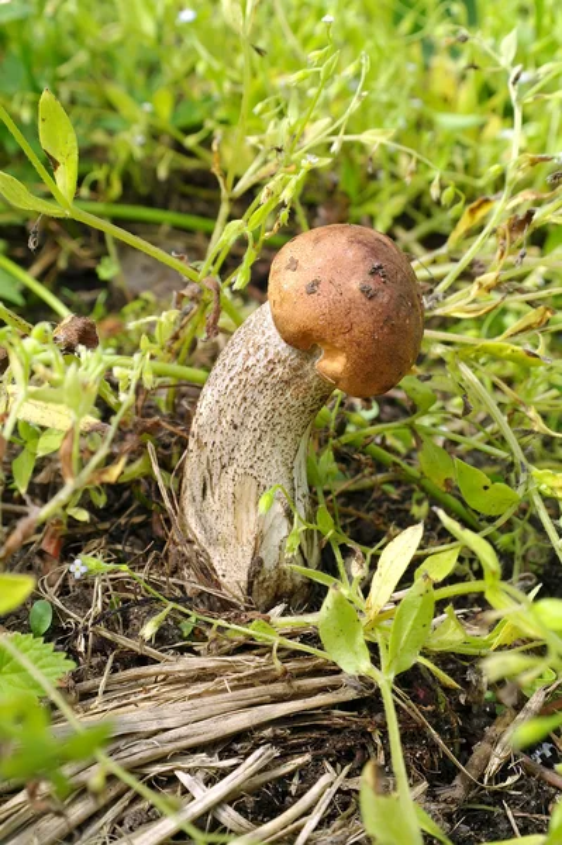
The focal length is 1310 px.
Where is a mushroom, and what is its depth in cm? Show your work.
Pixel: (282, 402)
Opposite edges: (211, 582), (369, 230)
Size in pixels = sqrt((369 - 211)^2 + (582 - 230)^2) = 386 px
Real size: about 10.8 cm
Distance from the camera = focal length * real size / size in pixels = 1310 * 10.8 / 386 = 36.7 cm
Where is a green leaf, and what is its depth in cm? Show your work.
Pixel: (59, 142)
Opposite edges: (47, 89), (72, 200)
Size in pixels = sqrt((72 - 47)^2 + (200 - 89)^2) = 114 px
Real size: about 3.0 cm
Distance from the camera = focal length * real size / size in pixels = 1310 * 3.0 / 114 = 34.5 cm
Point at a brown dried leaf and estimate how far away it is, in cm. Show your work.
Pixel: (513, 231)
Opposite edges: (497, 257), (531, 209)
Size in pixels = sqrt((531 - 497)^2 + (257 - 209)^2) = 59 px
Real size: about 1.7 cm
Distance from the camera = focal length * real size / size in pixels = 1310 * 1.7 / 59 = 37.7 cm
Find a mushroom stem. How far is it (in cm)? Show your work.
Pixel: (254, 464)
Opposite edges: (242, 599), (268, 303)
Size in pixels = sqrt((268 - 242)^2 + (599 - 303)^2) = 297 px
Real size: about 8.6 cm
Distance from the camera = focal length * real size / size in pixels = 1310 * 8.6 / 297 = 37.9 cm
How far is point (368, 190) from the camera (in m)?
0.541
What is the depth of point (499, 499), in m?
0.367
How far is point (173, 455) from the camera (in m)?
0.415
